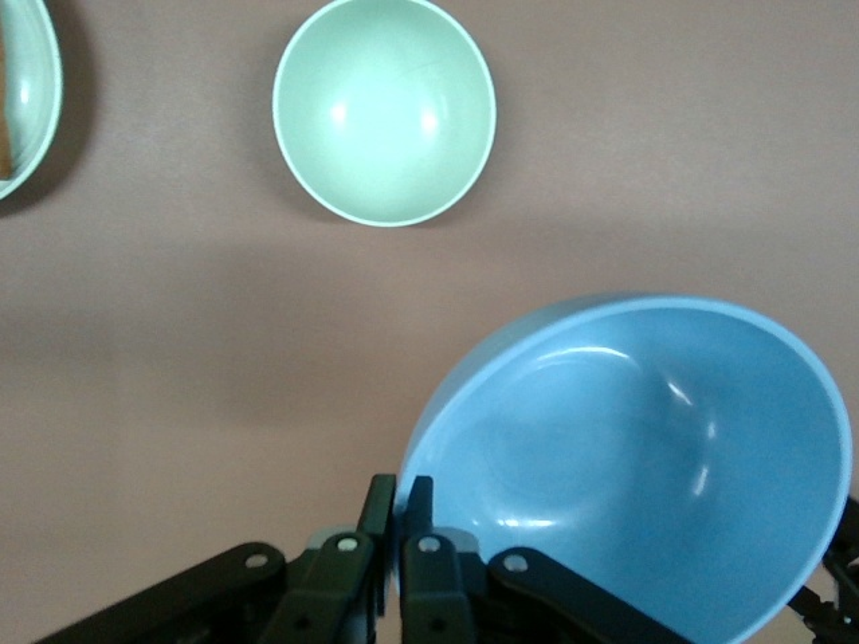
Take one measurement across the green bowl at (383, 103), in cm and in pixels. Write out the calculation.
Real span ≈ 13.5 cm
Edges: (273, 113), (495, 113)
Apparent span = 495 − 273 = 222 px
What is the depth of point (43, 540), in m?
0.419
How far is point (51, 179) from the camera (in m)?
0.350
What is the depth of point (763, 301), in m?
0.445
